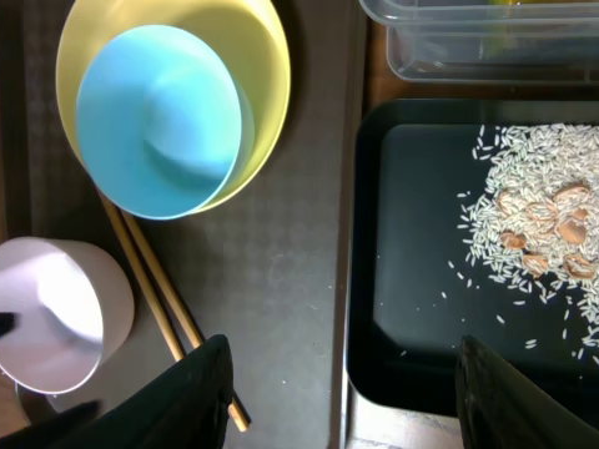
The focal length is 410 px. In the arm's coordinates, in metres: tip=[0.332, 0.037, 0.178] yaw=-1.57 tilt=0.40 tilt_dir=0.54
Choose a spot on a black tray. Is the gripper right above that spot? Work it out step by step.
Black tray: pixel (416, 166)
Spot straight below the gripper: (399, 250)
Gap right in the image: about 0.010 m
Gap up in the image: about 0.056 m
Image right, in the arm's axes = (cos(yaw), sin(yaw)) = (cos(-1.57), sin(-1.57)) = (0.001, -1.000)
Image up, in the arm's axes = (-sin(yaw), cos(yaw)) = (1.000, 0.001)
Move = gap right * image right + gap up * image up = 0.010 * (0.001, -1.000) + 0.056 * (1.000, 0.001) = (0.056, -0.010) m
Goal = tip + move = (0.332, 0.037) + (0.056, -0.010) = (0.388, 0.027) m
Length of the move = sqrt(0.056^2 + (-0.010)^2) = 0.057 m
Lined up (within 0.02 m)? 0.057 >= 0.02, so no
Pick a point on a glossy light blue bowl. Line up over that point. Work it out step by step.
Glossy light blue bowl: pixel (159, 104)
Spot straight below the gripper: (399, 250)
Gap right in the image: about -0.179 m
Gap up in the image: about 0.104 m
Image right, in the arm's axes = (cos(yaw), sin(yaw)) = (cos(-1.57), sin(-1.57)) = (0.001, -1.000)
Image up, in the arm's axes = (-sin(yaw), cos(yaw)) = (1.000, 0.001)
Move = gap right * image right + gap up * image up = -0.179 * (0.001, -1.000) + 0.104 * (1.000, 0.001) = (0.104, 0.179) m
Goal = tip + move = (0.332, 0.037) + (0.104, 0.179) = (0.436, 0.216) m
Length of the move = sqrt(0.104^2 + 0.179^2) = 0.207 m
Already lined up (within 0.02 m)? 0.207 >= 0.02, so no
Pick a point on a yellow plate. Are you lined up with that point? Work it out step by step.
Yellow plate: pixel (236, 24)
Spot straight below the gripper: (399, 250)
Gap right in the image: about -0.114 m
Gap up in the image: about 0.156 m
Image right, in the arm's axes = (cos(yaw), sin(yaw)) = (cos(-1.57), sin(-1.57)) = (0.001, -1.000)
Image up, in the arm's axes = (-sin(yaw), cos(yaw)) = (1.000, 0.001)
Move = gap right * image right + gap up * image up = -0.114 * (0.001, -1.000) + 0.156 * (1.000, 0.001) = (0.156, 0.114) m
Goal = tip + move = (0.332, 0.037) + (0.156, 0.114) = (0.488, 0.151) m
Length of the move = sqrt(0.156^2 + 0.114^2) = 0.193 m
Lined up (within 0.02 m)? 0.193 >= 0.02, so no
